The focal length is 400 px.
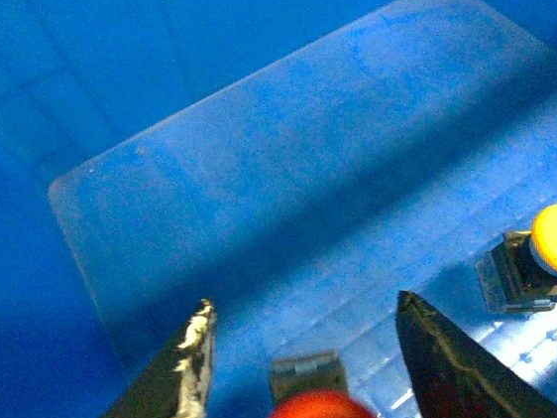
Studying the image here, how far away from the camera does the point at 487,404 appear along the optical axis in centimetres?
6.6

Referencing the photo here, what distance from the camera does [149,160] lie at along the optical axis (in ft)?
0.968

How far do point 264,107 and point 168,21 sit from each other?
91 millimetres

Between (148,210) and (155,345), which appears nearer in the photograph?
(155,345)

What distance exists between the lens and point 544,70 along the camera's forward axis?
322 millimetres

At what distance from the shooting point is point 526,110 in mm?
306

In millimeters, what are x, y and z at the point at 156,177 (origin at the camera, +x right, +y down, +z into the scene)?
(-88, -23, 289)

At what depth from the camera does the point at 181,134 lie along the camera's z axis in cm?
30.4

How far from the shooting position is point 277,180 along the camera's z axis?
28.3cm

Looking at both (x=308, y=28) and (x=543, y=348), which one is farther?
(x=308, y=28)

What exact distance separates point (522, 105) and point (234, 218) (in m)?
0.233

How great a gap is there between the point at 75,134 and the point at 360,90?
8.26 inches

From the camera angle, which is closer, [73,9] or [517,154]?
[73,9]

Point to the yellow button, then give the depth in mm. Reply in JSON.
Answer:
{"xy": [554, 243], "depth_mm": 175}

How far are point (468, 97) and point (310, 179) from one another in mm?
145

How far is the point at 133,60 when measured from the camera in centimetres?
25.4

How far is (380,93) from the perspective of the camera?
0.315m

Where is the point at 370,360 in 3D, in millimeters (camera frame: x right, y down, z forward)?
(51, 85, 222)
